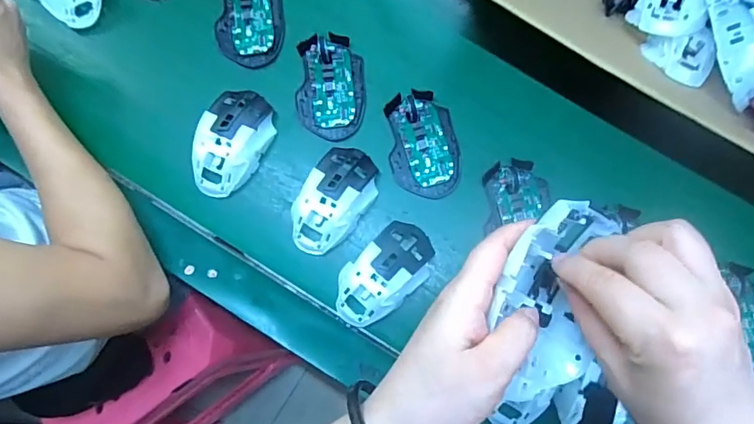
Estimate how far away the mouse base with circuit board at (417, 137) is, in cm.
52.9
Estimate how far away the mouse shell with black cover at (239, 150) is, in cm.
51.9
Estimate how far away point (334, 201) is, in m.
0.494
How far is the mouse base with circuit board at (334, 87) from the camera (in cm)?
54.0
